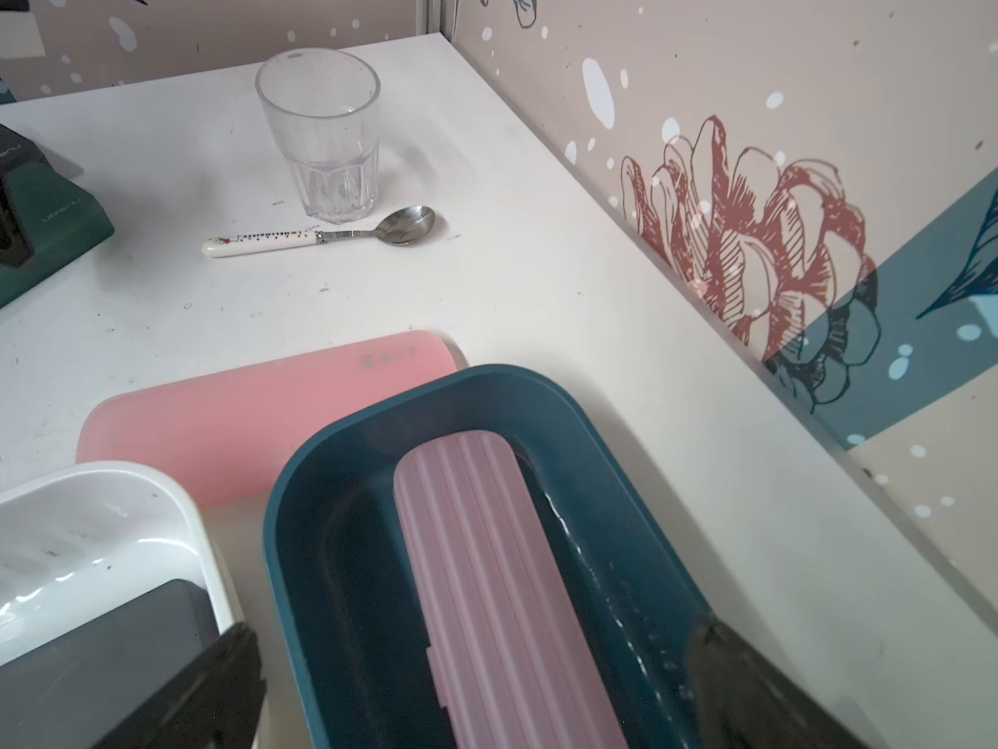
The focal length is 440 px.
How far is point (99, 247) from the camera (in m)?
0.33
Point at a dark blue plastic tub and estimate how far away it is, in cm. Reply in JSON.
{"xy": [350, 613], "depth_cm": 23.2}
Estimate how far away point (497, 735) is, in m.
0.20
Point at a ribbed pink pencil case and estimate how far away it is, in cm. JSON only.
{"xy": [521, 693], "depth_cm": 20.5}
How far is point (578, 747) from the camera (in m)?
0.20
